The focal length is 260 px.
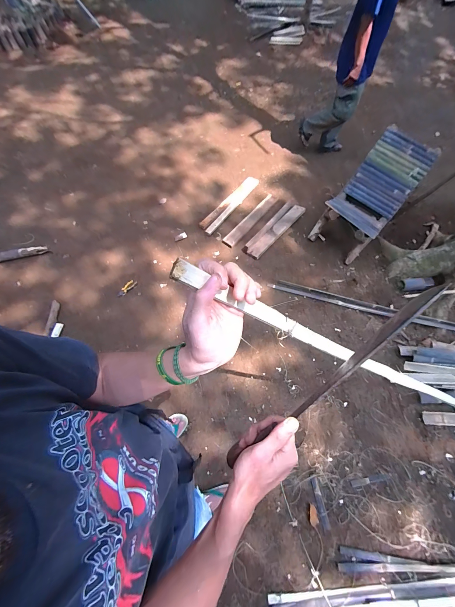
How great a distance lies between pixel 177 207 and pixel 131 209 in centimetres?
38.9

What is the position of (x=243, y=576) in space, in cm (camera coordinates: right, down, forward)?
(6.8, 115.6, 111.4)

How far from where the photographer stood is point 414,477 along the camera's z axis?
1.319m

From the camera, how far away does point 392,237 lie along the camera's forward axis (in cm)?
226.5

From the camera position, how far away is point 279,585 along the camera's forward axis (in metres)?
1.084

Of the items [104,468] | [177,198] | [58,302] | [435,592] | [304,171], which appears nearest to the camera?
[104,468]

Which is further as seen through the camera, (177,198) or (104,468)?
(177,198)

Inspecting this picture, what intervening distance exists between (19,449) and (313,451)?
143.7 centimetres

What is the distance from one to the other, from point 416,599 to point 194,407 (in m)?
1.213

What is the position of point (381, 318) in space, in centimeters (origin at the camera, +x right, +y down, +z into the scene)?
(106.4, 10.3, 181.8)

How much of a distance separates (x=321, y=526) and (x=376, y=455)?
449mm

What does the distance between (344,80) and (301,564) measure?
2.998m

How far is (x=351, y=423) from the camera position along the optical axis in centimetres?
143.5

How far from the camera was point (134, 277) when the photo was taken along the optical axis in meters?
1.874

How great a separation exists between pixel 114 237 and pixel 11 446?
6.850 ft

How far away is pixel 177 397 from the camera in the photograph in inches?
57.51

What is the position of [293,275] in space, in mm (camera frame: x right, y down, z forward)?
(491, -209, 1958)

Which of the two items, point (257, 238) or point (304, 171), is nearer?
point (257, 238)

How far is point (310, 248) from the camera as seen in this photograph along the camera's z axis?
6.932 feet

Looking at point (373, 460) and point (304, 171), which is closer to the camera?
point (373, 460)

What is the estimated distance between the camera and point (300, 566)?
3.684 ft

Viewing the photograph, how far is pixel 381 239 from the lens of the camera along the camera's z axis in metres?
2.228

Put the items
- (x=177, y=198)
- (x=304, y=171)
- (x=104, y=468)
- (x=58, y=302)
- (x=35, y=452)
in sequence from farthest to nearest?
(x=304, y=171) → (x=177, y=198) → (x=58, y=302) → (x=104, y=468) → (x=35, y=452)
